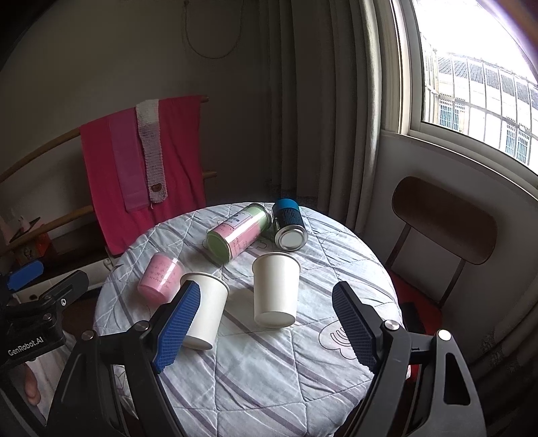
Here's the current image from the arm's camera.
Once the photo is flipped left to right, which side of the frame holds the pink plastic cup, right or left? right
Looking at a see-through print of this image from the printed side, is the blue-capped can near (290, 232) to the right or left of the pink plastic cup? right
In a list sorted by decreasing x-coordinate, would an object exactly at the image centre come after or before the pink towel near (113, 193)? before
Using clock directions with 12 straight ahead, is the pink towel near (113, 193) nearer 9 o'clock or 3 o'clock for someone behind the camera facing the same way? 9 o'clock
